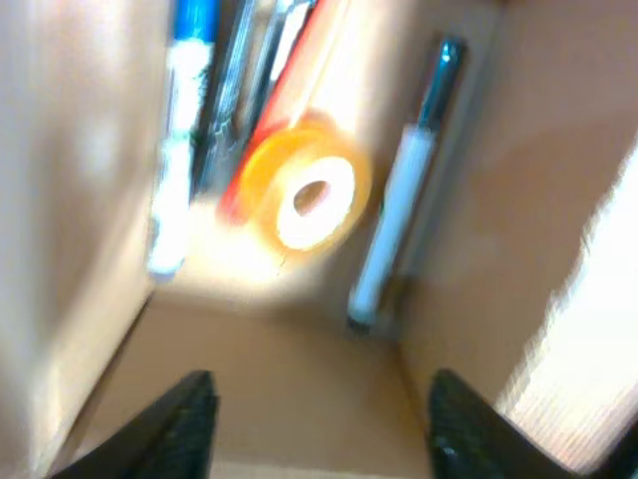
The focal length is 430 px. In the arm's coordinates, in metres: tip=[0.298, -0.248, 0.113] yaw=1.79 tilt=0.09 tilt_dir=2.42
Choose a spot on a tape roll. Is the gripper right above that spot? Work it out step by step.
Tape roll: pixel (305, 181)
Spot straight below the gripper: (296, 226)
Gap right in the image ~ 0.003 m
Gap up in the image ~ 0.020 m
Image right, in the arm's axes = (cos(yaw), sin(yaw)) = (cos(1.79), sin(1.79)) = (-0.217, 0.976)
Image up, in the arm's axes = (-sin(yaw), cos(yaw)) = (-0.976, -0.217)
Move = gap right * image right + gap up * image up = 0.003 * (-0.217, 0.976) + 0.020 * (-0.976, -0.217) = (-0.020, -0.001) m
Goal = tip + move = (0.298, -0.248) + (-0.020, -0.001) = (0.278, -0.249) m
Length of the move = sqrt((-0.020)**2 + (-0.001)**2) = 0.02002 m
Lined up (within 0.02 m)? 0.02002 >= 0.02, so no
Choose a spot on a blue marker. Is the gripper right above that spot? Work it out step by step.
Blue marker: pixel (196, 24)
Spot straight below the gripper: (296, 226)
Gap right in the image ~ -0.037 m
Gap up in the image ~ 0.080 m
Image right, in the arm's axes = (cos(yaw), sin(yaw)) = (cos(1.79), sin(1.79)) = (-0.217, 0.976)
Image up, in the arm's axes = (-sin(yaw), cos(yaw)) = (-0.976, -0.217)
Move = gap right * image right + gap up * image up = -0.037 * (-0.217, 0.976) + 0.080 * (-0.976, -0.217) = (-0.070, -0.053) m
Goal = tip + move = (0.298, -0.248) + (-0.070, -0.053) = (0.228, -0.301) m
Length of the move = sqrt((-0.070)**2 + (-0.053)**2) = 0.088 m
Lined up (within 0.02 m)? 0.088 >= 0.02, so no
